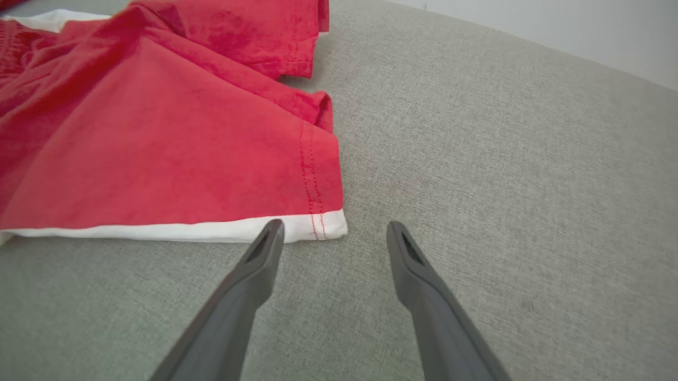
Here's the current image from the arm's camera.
What's the depth to the spot at pixel (544, 233) in cm? Format: JSON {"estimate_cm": 15.0}
What's the depth to the spot at pixel (153, 280) in cm? Format: JSON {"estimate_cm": 13.6}
What's the depth to the spot at pixel (565, 148) in cm? Format: JSON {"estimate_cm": 18.1}
What's the depth to the spot at pixel (296, 351) in cm? Format: JSON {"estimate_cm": 12.2}
What's the depth to the spot at pixel (408, 71) in cm? Format: JSON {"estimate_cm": 21.1}
What's the depth to the spot at pixel (271, 342) in cm? Format: JSON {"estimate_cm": 12.4}
What's the depth of the spot at pixel (350, 104) in this frame in cm? Format: JSON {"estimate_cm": 18.8}
